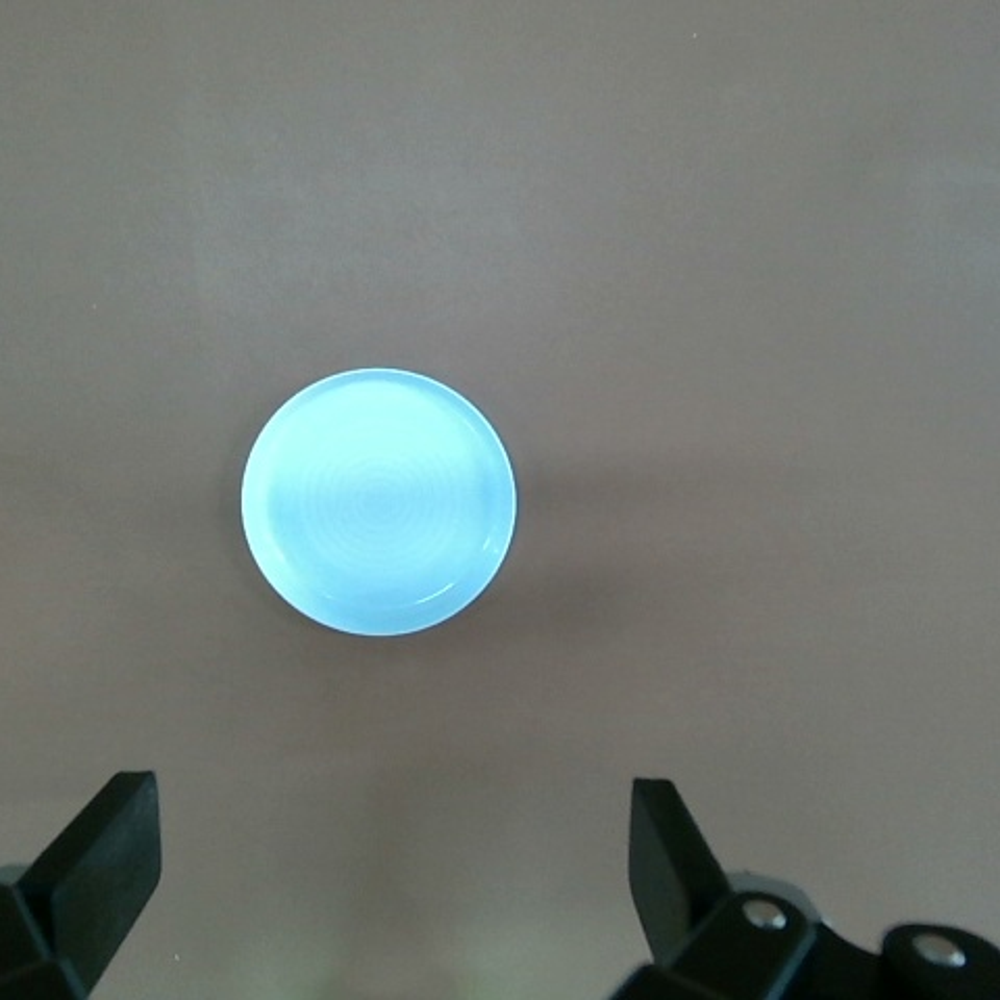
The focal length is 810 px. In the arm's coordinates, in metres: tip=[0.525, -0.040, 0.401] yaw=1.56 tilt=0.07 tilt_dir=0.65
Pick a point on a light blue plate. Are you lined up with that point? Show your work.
Light blue plate: at (378, 484)
Where the gripper would land: (407, 490)
Offset right in the image ≈ -0.021 m
Offset up in the image ≈ 0.004 m
Image right, in the arm's axes = (cos(yaw), sin(yaw)) = (cos(1.56), sin(1.56)) = (0.011, 1.000)
Image up, in the arm's axes = (-sin(yaw), cos(yaw)) = (-1.000, 0.011)
Move = offset right × image right + offset up × image up = -0.021 × (0.011, 1.000) + 0.004 × (-1.000, 0.011) = (-0.004, -0.021) m
Target = tip + move = (0.525, -0.040) + (-0.004, -0.021) = (0.521, -0.061) m
Distance to move = √((-0.004)² + (-0.021)²) = 0.021 m
Lined up (within 0.02 m)? 0.021 ≥ 0.02, so no
